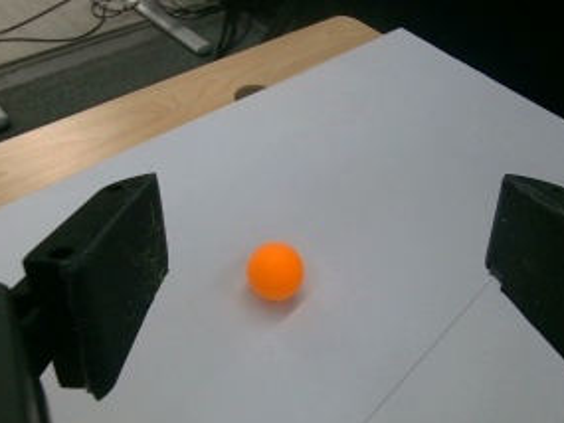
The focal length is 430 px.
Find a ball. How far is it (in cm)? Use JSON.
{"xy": [276, 269], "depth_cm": 28.6}
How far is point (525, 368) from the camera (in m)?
0.300
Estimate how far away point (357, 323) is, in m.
0.306
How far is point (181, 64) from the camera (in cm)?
169.5
